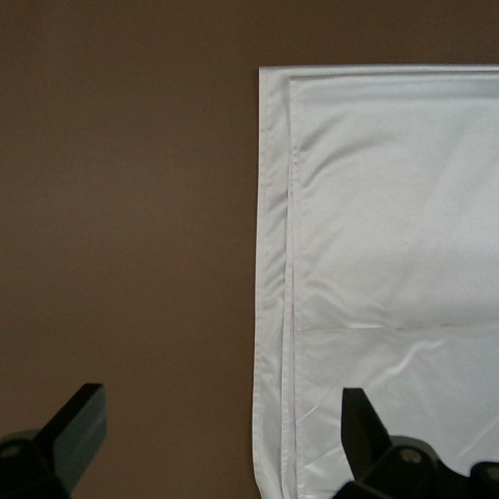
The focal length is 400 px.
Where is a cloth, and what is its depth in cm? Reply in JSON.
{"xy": [418, 257], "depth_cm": 57.1}
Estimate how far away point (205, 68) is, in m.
0.563
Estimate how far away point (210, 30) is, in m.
0.559
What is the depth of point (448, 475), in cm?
10.4
